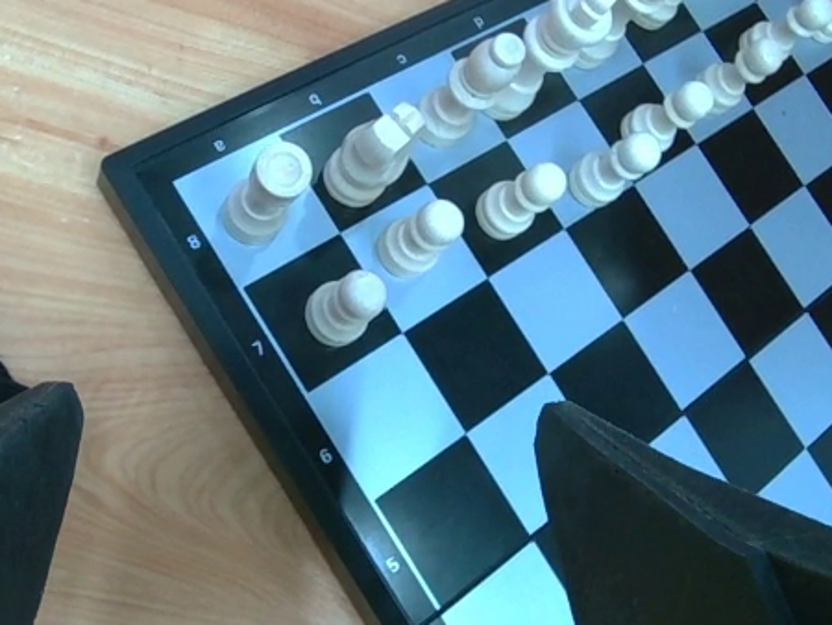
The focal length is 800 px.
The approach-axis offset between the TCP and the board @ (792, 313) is 8.2 centimeters.
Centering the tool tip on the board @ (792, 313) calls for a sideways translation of 15.3 centimeters right.
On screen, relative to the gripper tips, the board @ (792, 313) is higher.
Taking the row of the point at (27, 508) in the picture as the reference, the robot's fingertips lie above it.
